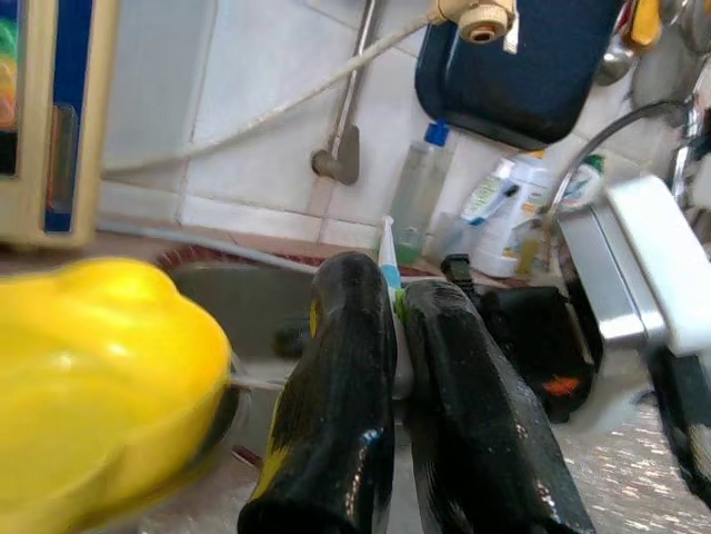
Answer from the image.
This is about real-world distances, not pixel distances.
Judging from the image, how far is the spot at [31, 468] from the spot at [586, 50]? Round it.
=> 74 cm
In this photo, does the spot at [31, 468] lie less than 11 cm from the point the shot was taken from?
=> nope
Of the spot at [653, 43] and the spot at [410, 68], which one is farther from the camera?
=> the spot at [653, 43]
